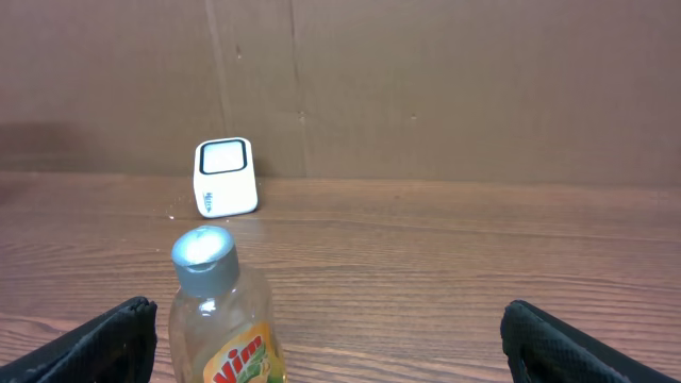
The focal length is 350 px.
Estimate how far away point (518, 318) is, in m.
0.087
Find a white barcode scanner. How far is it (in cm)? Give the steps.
Pixel: (226, 192)
Opposite edges: (194, 181), (253, 174)
Apparent size = √((253 - 194)² + (181 - 174)²) = 59 px
Physical size ≈ 8.6 cm
Depth = focal length × physical size / apparent size = 350 × 8.6 / 59 = 51.0 cm
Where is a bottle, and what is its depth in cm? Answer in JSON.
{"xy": [226, 349], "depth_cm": 17.8}
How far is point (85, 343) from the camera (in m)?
0.069
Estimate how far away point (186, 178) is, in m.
0.677
